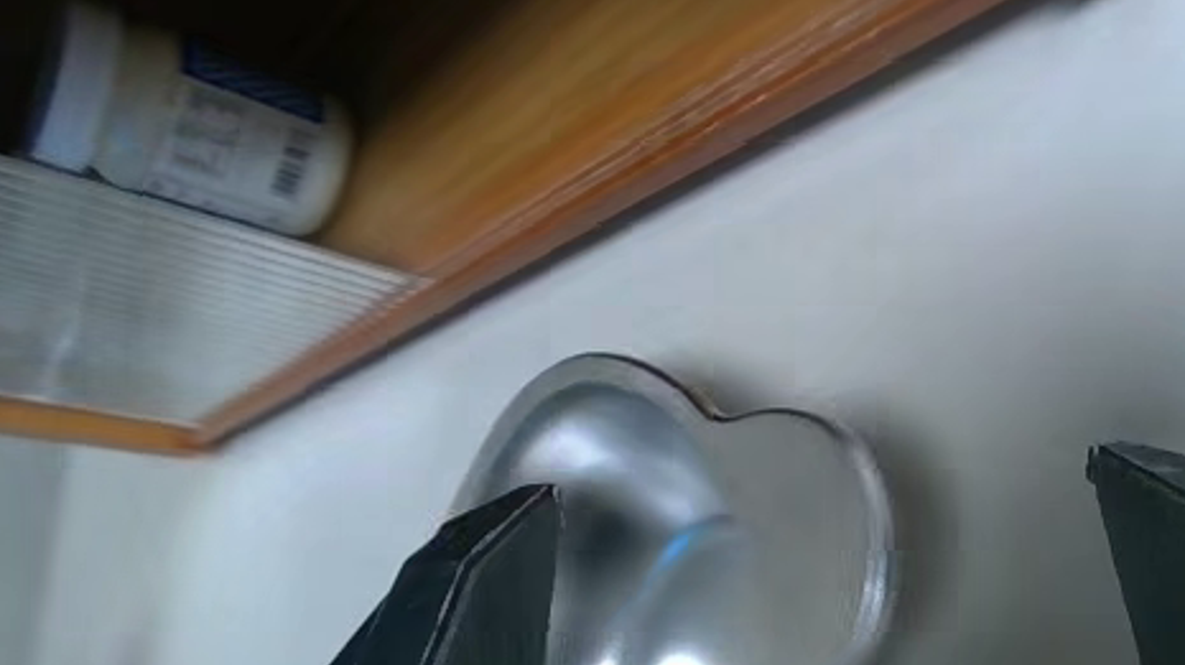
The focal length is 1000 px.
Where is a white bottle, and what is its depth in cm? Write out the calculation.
Position in the image: (143, 108)
Endpoints: (49, 78), (345, 172)
Size in pixels = √((345 - 49)² + (172 - 78)²) = 311 px
Actual size ≈ 7.8 cm
Distance from the camera = focal length · actual size / size in pixels = 1000 · 7.8 / 311 = 25.1 cm
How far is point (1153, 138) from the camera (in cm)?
15.1
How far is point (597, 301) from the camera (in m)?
0.251
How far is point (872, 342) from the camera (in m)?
0.183
